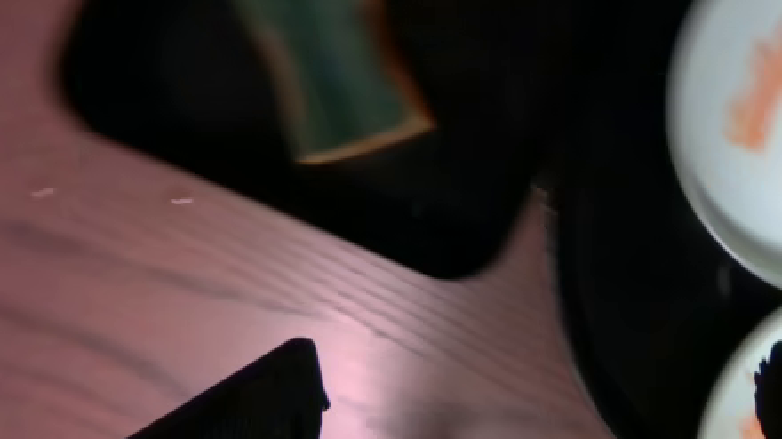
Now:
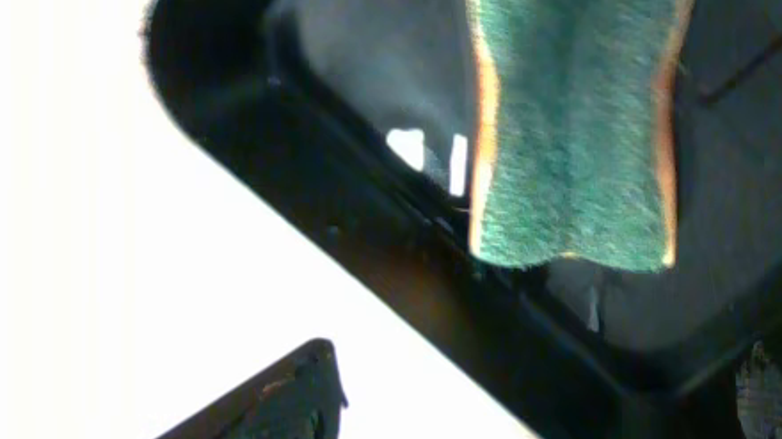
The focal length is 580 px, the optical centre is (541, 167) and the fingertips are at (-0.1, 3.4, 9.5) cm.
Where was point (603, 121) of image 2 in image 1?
[342, 52]
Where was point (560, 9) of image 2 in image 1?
out of view
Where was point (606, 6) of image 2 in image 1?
out of view
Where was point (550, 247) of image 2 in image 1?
[347, 140]
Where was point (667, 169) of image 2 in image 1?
[391, 67]
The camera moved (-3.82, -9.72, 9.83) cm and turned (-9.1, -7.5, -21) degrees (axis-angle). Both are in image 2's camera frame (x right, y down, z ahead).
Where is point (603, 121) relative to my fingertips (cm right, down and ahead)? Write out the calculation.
Same point in image 1: (342, 52)
Lens distortion: small
With the camera's turn undone = (342, 52) rotated by (9.1, 7.5, 21) degrees = (486, -93)
Disparity in y = -93 - 121 = -214 px
Pixels from centre = -93 - 167 = -260 px
Depth = (focal length * move down - pixels from centre * move ahead) / disparity = (580 * (-9.72) - (-260) * 9.83) / (-214) = (-5637.6 - (-2555.8)) / (-214) = -3081.8 / (-214) = 14.4 cm
Right of the camera = (x - centre x) * depth / focal length = (603 - 541) * 14.4 / 580 = 1.5 cm
Down from the camera = (y - centre y) * depth / focal length = (121 - 167) * 14.4 / 580 = -1.1 cm
From the fingertips = (right, down, depth) - fingertips = (1.5, -1.1, 14.4) - (-0.1, 3.4, 9.5) = (1.6, -4.5, 4.9) cm
Would the fingertips close on that exact spot? no
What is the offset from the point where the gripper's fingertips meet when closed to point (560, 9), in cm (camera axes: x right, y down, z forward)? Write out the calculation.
Same point in image 1: out of view, so can't triangulate
Depth: about 13.5 cm
Right of the camera = (x - centre x) * depth / focal length = (560 - 541) * 13.5 / 580 = 0.4 cm
Down from the camera = (y - centre y) * depth / focal length = (9 - 167) * 13.5 / 580 = -3.7 cm
From the fingertips = (right, down, depth) - fingertips = (0.4, -3.7, 13.5) - (-0.1, 3.4, 9.5) = (0.5, -7.1, 4.0) cm
Would the fingertips close on that exact spot? no
